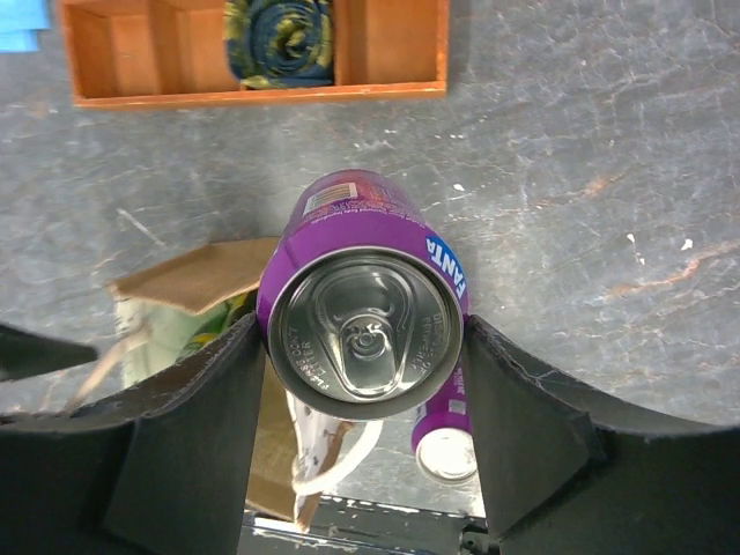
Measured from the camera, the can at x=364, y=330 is 12.1 centimeters away.
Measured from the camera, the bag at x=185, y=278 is 37.3 centimeters away.
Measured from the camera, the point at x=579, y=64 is 37.9 centimeters away.
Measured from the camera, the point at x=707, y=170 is 38.1 centimeters away.
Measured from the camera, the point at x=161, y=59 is 40.8 centimeters away.
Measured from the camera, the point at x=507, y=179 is 41.3 centimeters away.
